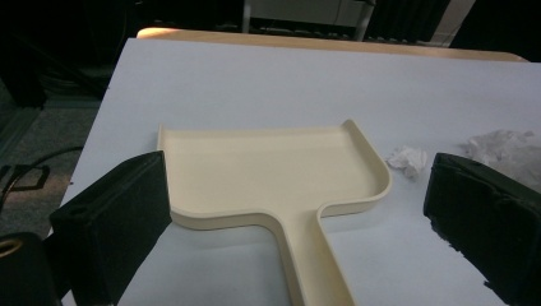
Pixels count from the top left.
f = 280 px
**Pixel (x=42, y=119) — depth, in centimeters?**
108.9 cm

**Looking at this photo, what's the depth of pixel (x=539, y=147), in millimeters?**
262 mm

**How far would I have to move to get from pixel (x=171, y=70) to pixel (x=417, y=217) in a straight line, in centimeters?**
28.7 cm

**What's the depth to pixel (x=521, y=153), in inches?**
10.3 in

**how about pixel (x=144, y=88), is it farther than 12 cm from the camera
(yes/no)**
Yes

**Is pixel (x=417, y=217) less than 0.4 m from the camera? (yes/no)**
Yes

